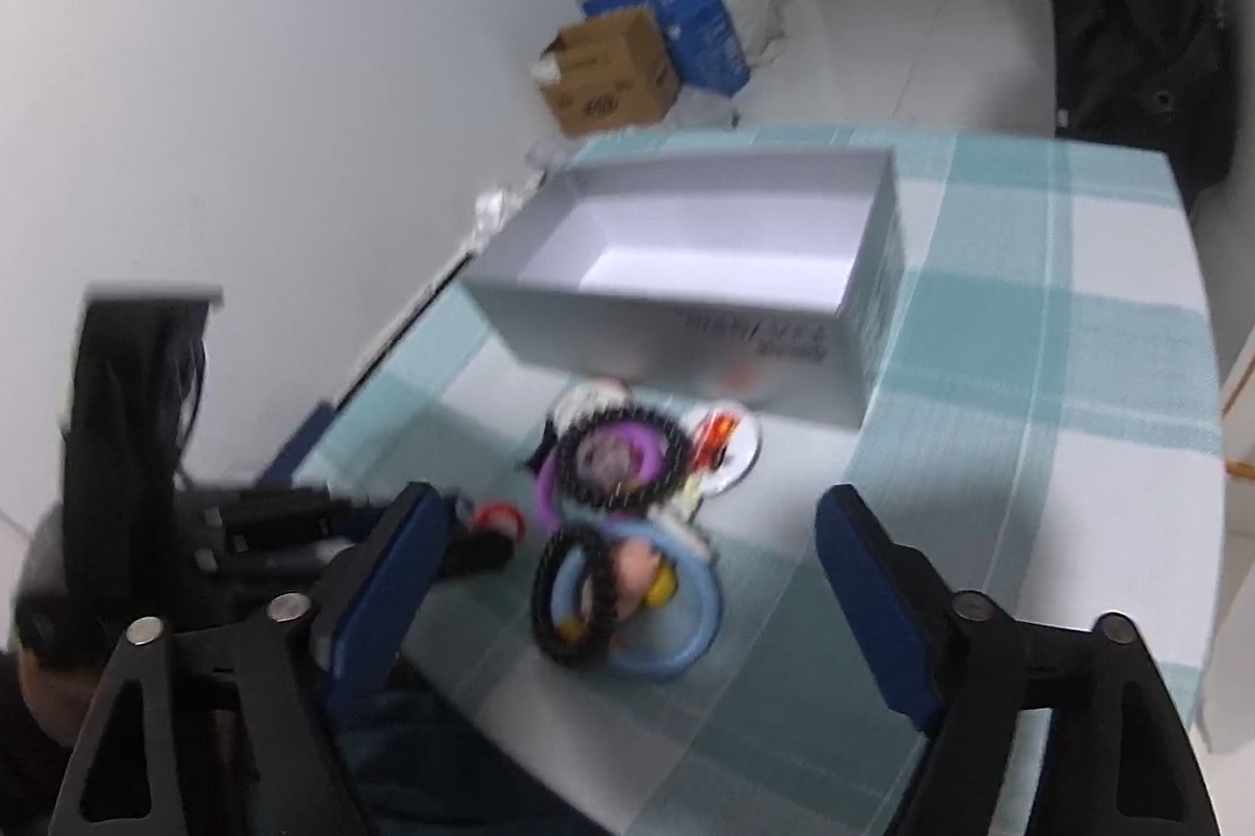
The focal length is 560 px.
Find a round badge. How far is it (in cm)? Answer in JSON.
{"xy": [721, 431], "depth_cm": 20.8}
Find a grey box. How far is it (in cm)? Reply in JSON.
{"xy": [746, 276], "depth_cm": 27.1}
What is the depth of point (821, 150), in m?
0.217
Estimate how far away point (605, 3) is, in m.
1.231
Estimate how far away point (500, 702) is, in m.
0.165
